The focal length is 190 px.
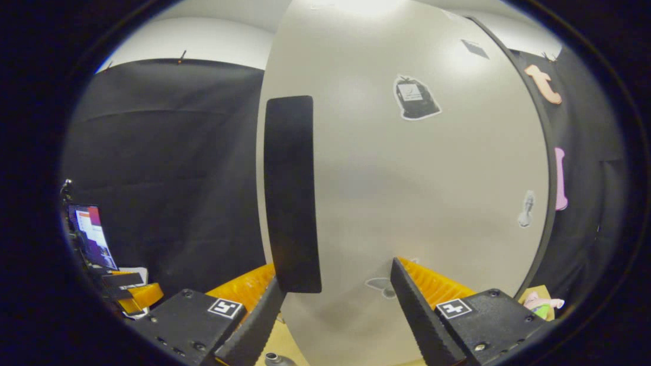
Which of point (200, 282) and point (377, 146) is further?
point (200, 282)

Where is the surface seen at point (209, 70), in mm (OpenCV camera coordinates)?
(-654, -701, 717)

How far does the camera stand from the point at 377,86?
15.2cm

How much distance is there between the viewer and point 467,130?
0.139 m

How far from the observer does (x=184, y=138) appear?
643 mm

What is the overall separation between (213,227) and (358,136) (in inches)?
28.50

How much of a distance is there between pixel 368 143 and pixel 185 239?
792 millimetres

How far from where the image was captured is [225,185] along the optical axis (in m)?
0.712

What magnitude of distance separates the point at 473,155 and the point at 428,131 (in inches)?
2.11

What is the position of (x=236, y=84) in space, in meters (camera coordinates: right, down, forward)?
(-0.476, -0.583, 0.795)

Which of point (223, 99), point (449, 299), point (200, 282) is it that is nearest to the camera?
point (449, 299)

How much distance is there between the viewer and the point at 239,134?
778 mm

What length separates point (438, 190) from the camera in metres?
0.143

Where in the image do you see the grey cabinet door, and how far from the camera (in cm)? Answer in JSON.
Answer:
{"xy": [410, 196], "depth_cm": 14.6}

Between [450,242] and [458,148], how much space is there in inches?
3.86

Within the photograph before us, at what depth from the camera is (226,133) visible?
0.746 m

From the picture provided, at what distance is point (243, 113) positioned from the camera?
2.629 ft

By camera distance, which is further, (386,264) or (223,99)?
(223,99)

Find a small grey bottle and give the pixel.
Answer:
[278, 362]
